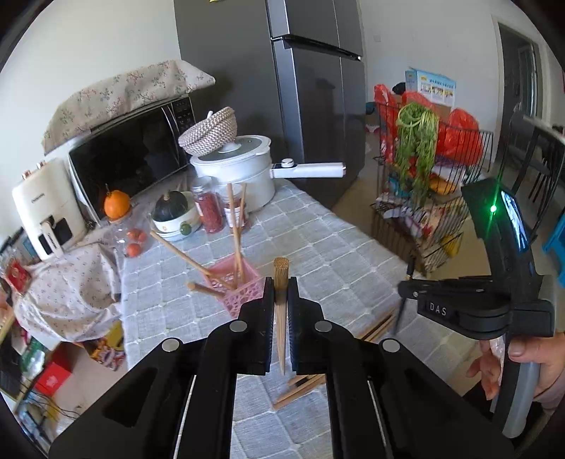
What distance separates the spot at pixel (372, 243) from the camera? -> 476 mm
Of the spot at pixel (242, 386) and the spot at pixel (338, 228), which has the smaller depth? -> The spot at pixel (242, 386)
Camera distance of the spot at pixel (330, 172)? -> 583 mm
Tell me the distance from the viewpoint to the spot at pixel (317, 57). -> 604 mm
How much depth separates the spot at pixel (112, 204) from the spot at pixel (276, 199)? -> 227 mm
